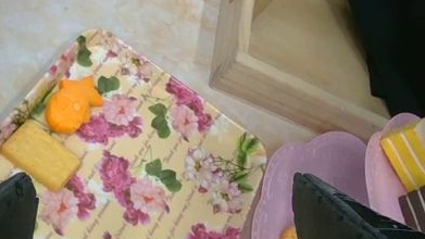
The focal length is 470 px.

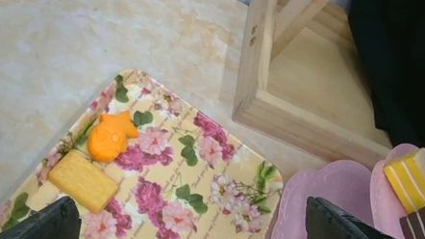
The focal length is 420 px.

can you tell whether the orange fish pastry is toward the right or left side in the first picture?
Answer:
Left.
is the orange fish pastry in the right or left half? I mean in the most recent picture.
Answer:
Left.
